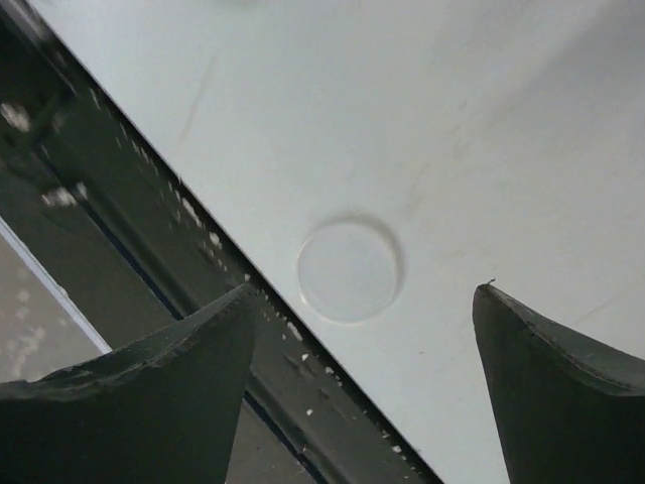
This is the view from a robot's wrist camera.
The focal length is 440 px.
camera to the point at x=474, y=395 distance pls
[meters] It's 0.257m away.
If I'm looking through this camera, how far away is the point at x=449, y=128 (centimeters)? The depth is 23.7cm.
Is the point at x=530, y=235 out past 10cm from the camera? Yes
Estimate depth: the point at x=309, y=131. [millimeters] 261mm from the camera.
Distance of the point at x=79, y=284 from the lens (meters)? The depth is 0.323m.
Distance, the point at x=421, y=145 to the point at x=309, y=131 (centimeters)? I get 6.7cm.
